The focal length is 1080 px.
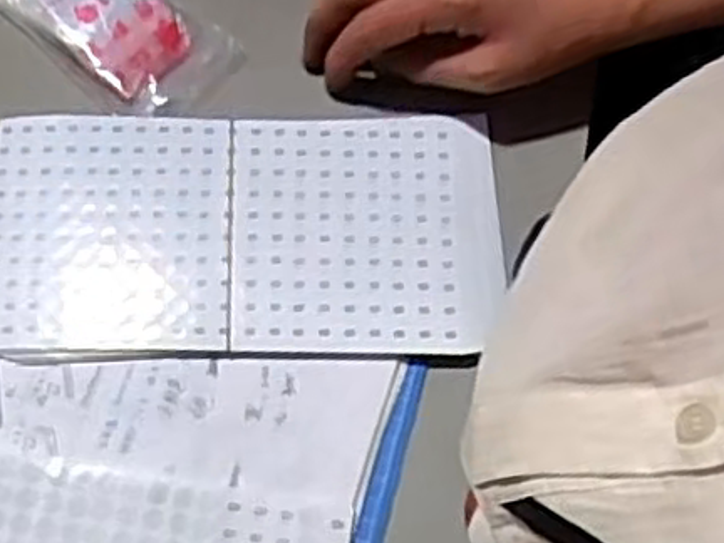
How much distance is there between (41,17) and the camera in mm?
561

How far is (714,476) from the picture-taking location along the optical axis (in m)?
0.288

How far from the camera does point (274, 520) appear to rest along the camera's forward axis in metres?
0.475

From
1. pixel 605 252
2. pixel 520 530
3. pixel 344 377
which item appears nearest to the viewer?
pixel 520 530

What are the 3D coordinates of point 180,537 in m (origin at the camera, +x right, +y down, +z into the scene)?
(-0.081, 0.119, 0.471)

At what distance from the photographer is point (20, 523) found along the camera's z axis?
1.526 ft

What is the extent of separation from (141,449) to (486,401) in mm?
211

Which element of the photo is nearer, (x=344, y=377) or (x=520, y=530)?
(x=520, y=530)

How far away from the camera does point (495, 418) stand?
0.327 m

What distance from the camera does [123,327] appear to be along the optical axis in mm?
500

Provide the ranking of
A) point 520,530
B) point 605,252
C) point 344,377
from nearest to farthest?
point 520,530, point 605,252, point 344,377

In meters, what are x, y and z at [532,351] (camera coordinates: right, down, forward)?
(0.050, 0.024, 0.333)

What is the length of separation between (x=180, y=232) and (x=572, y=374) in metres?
0.257

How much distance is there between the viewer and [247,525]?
47.4 cm

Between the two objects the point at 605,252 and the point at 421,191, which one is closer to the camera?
the point at 605,252

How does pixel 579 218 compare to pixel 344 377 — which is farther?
pixel 344 377

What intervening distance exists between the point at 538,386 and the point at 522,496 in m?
0.032

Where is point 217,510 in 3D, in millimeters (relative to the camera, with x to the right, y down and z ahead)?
(-65, 107, 476)

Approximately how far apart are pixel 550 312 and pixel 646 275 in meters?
0.031

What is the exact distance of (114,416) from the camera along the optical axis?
19.38 inches

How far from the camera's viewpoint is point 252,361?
1.653ft

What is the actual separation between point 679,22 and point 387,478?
247mm

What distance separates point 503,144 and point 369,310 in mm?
116
